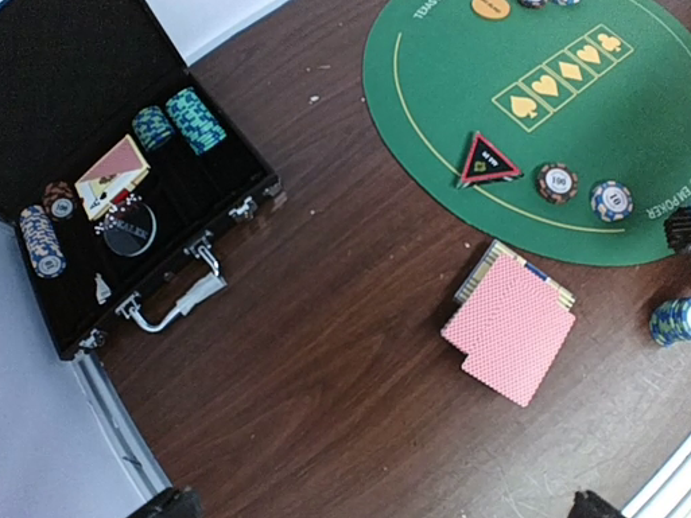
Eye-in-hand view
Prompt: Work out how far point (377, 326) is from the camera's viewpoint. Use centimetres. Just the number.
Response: 40.2

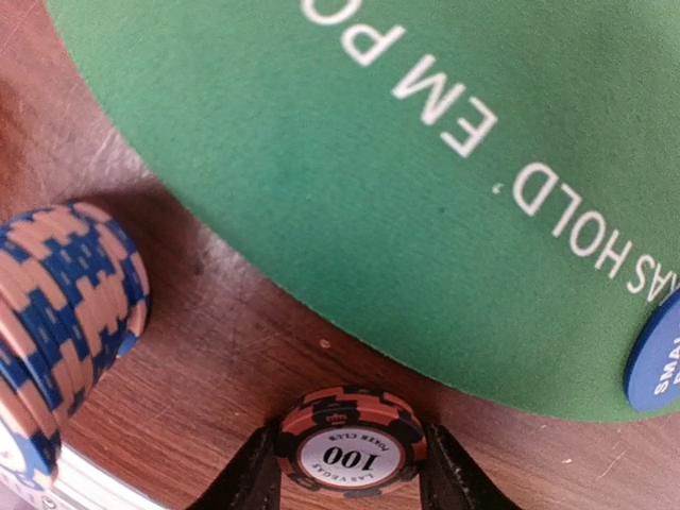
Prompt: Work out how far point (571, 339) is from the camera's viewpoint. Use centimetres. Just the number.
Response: 7.7

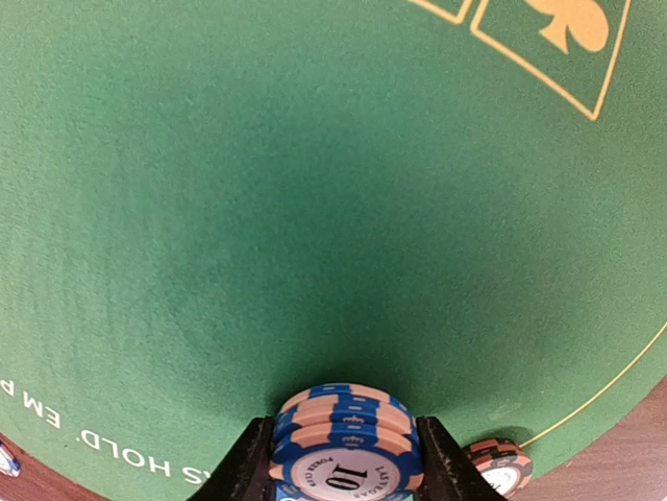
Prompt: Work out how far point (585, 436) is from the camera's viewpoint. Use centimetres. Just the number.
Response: 11.6

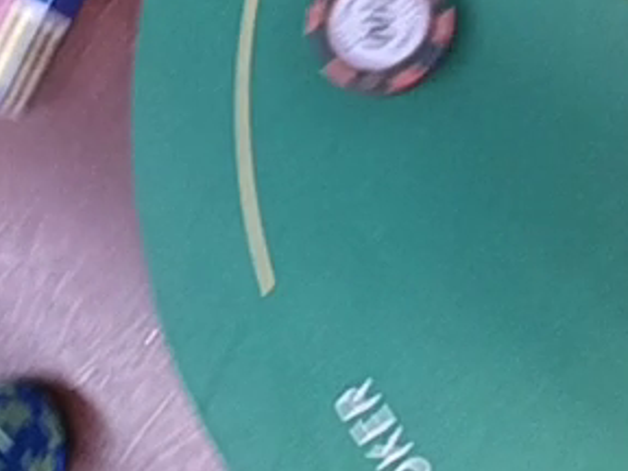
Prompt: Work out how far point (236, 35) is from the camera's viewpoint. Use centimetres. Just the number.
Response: 21.9

